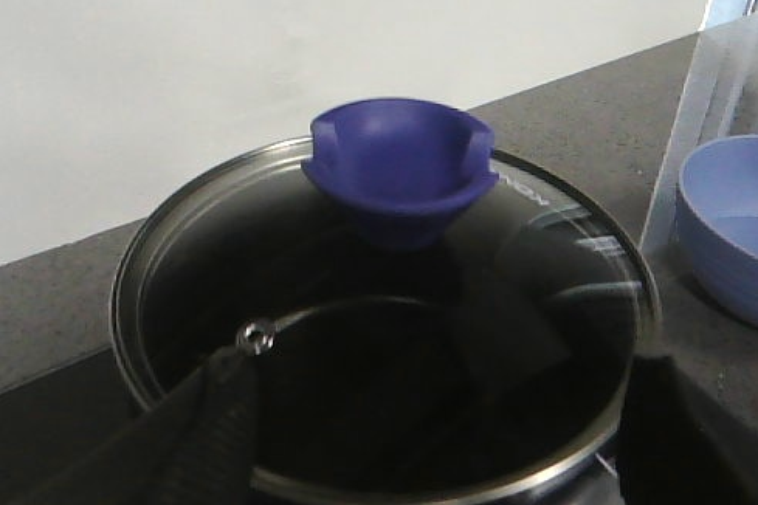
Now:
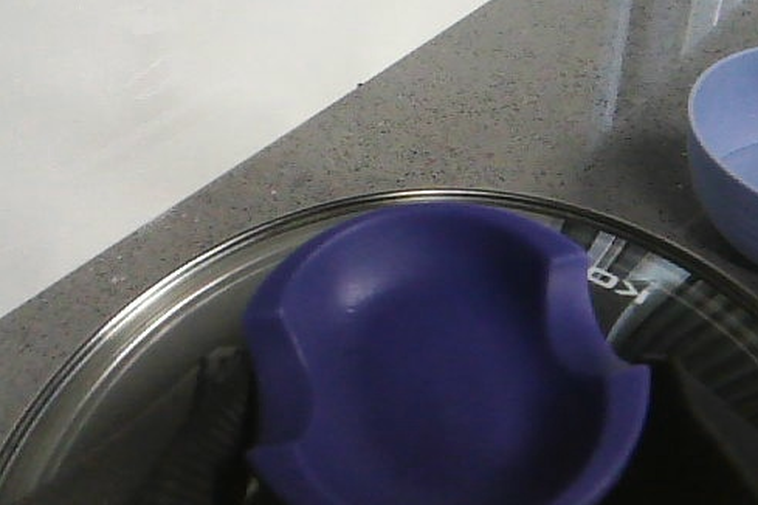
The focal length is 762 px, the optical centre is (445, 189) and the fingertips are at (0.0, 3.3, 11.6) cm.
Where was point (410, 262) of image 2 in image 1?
[403, 122]
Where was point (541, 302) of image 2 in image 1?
[463, 154]
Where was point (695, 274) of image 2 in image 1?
[595, 215]
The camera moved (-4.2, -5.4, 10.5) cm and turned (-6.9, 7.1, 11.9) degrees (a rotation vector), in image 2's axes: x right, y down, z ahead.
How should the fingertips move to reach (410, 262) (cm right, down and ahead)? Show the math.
Same point in image 1: (403, 122)
Lens distortion: small
Without the rotation = (403, 122) rotated by (6.9, -7.1, -11.9) degrees = (283, 47)
Shift in y = 47 - 262 = -215 px
Pixels from centre = 47 - 189 = -142 px
Depth = (focal length × move down - pixels from centre × move ahead) / shift = (762 × (-5.4) - (-142) × 10.5) / (-215) = (-4114.8 - (-1491)) / (-215) = -2623.8 / (-215) = 12.2 cm
Right of the camera = (x - centre x) × depth / focal length = (410 - 445) × 12.2 / 762 = -0.6 cm
Down from the camera = (y - centre y) × depth / focal length = (262 - 189) × 12.2 / 762 = 1.2 cm
Offset = (right, down, depth) - fingertips = (-0.6, 1.2, 12.2) - (0.0, 3.3, 11.6) = (-0.6, -2.1, 0.6) cm
Is that point where the fingertips would close? maybe
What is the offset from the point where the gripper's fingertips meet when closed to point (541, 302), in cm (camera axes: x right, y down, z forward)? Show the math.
Same point in image 1: (463, 154)
Lens distortion: small
Without the rotation = (463, 154) rotated by (6.9, -7.1, -11.9) degrees = (351, 68)
Shift in y = 68 - 302 = -234 px
Pixels from centre = 68 - 189 = -121 px
Depth = (focal length × move down - pixels from centre × move ahead) / shift = (762 × (-5.4) - (-121) × 10.5) / (-234) = (-4114.8 - (-1270.5)) / (-234) = -2844.3 / (-234) = 12.2 cm
Right of the camera = (x - centre x) × depth / focal length = (541 - 445) × 12.2 / 762 = 1.5 cm
Down from the camera = (y - centre y) × depth / focal length = (302 - 189) × 12.2 / 762 = 1.8 cm
Offset = (right, down, depth) - fingertips = (1.5, 1.8, 12.2) - (0.0, 3.3, 11.6) = (1.5, -1.5, 0.6) cm
Is that point where the fingertips would close? maybe
